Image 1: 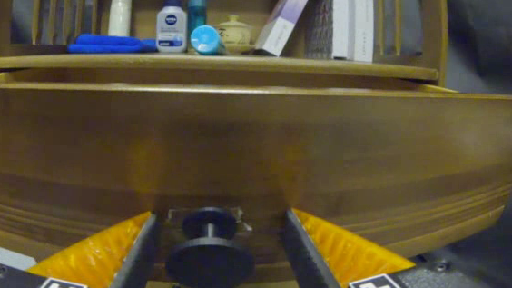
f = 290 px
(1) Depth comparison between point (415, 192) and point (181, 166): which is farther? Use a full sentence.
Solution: In terms of distance to the camera, between point (415, 192) and point (181, 166) the larger belongs to point (415, 192).
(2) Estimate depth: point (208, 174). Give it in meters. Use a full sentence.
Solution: From where the picture was taken, point (208, 174) is about 0.143 meters away.
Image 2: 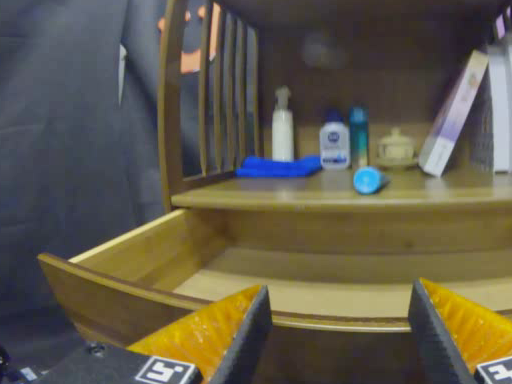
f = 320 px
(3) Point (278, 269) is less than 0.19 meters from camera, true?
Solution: No
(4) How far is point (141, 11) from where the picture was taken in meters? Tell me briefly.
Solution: Looking through the camera, point (141, 11) is about 1.092 meters away.
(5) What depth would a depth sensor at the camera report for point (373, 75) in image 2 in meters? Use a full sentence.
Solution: The z-distance from the camera to point (373, 75) in image 2 is 0.608 meters.
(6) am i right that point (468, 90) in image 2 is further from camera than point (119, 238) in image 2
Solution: Yes
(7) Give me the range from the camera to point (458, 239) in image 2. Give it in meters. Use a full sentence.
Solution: From the lens, point (458, 239) in image 2 is about 0.382 meters away.
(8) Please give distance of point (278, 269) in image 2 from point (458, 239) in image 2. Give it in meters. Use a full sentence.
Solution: Point (458, 239) in image 2 lies at a distance from point (278, 269) in image 2 of about 0.258 meters.
